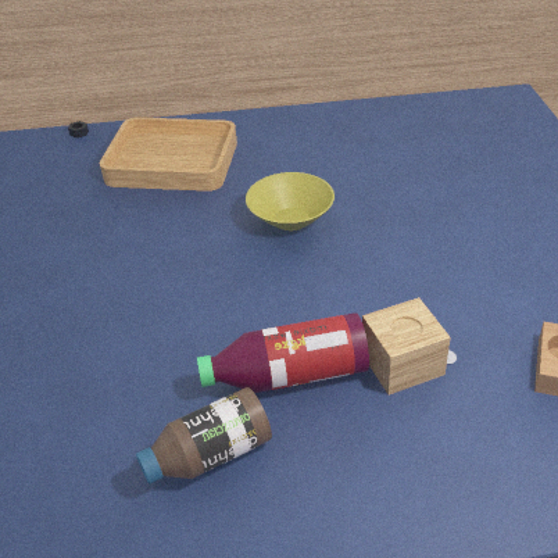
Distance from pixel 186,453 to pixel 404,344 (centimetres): 23.2
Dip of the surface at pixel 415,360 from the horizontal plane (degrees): 90
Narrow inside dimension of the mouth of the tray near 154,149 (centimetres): 13.3
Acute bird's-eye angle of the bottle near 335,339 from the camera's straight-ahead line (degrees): 82
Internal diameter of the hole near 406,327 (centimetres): 3.2
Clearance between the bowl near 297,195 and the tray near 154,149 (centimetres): 7.4
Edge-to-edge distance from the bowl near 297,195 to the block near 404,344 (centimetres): 19.8
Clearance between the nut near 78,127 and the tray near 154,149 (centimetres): 6.7
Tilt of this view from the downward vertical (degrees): 49
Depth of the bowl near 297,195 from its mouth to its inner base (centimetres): 3.5
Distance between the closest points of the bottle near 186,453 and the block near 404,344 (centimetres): 13.2
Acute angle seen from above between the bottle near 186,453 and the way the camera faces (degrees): 64
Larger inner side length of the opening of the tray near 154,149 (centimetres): 15.9
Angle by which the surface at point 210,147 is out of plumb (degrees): 90
